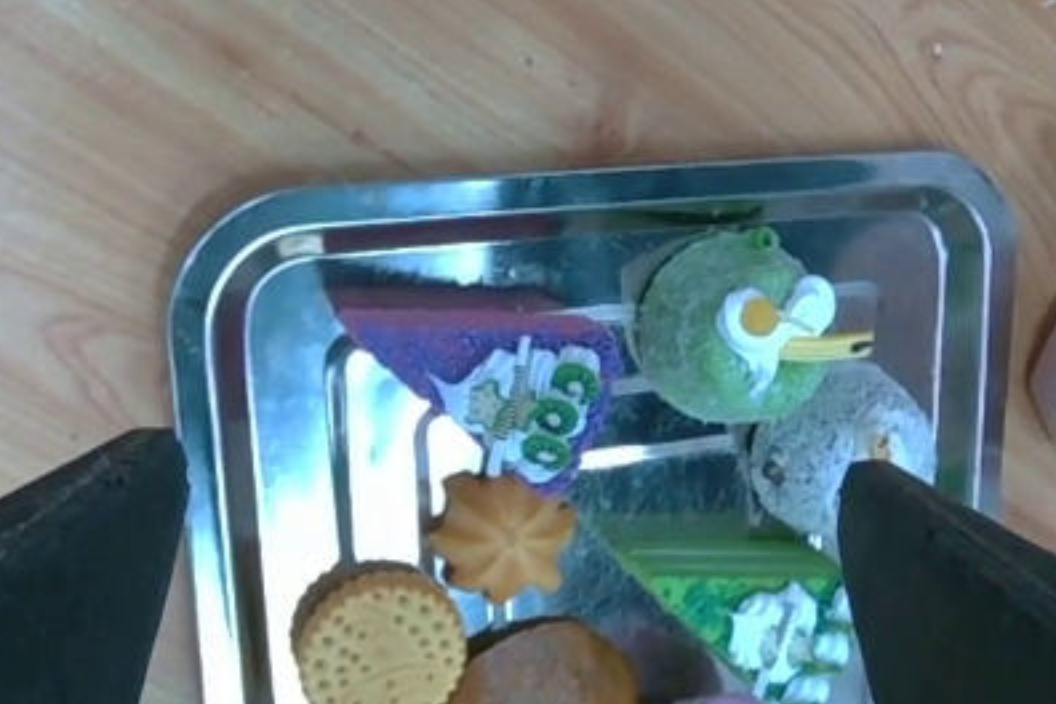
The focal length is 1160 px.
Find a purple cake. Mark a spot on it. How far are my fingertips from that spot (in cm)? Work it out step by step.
Where the fingertips would meet: pixel (507, 472), depth ≈ 14.9 cm
Purple cake: pixel (505, 358), depth ≈ 28.8 cm
Forward = object depth - fingertip depth = 28.8 - 14.9 = 13.9 cm
Right of the fingertips ≈ -0.1 cm
Down from the fingertips ≈ -1.1 cm
Distance = √(forward² + right² + down²) = √(13.9² + (-0.1)² + (-1.1)²) = 13.9 cm
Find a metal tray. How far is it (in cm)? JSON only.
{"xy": [324, 452], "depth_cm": 31.6}
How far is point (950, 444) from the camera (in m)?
0.378
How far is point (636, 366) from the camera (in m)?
0.342
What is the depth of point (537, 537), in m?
0.332
